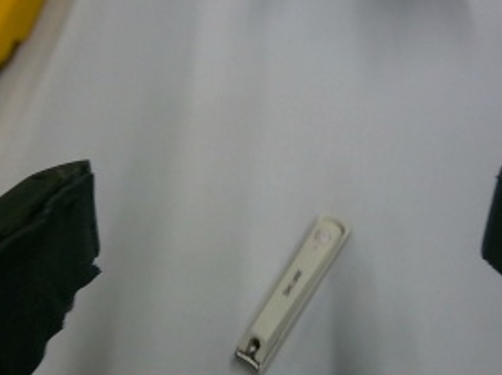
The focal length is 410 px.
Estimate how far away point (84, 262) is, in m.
0.085
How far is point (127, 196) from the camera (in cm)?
20.9
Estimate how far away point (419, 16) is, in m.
0.248
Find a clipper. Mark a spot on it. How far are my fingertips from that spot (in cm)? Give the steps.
Where the fingertips would meet: pixel (287, 192), depth ≈ 11.4 cm
Clipper: pixel (292, 296), depth ≈ 15.8 cm
Forward = object depth - fingertip depth = 15.8 - 11.4 = 4.4 cm
Right of the fingertips ≈ 0.6 cm
Down from the fingertips ≈ 4.3 cm
Distance = sqrt(forward^2 + right^2 + down^2) = sqrt(4.4^2 + 0.6^2 + 4.3^2) = 6.2 cm
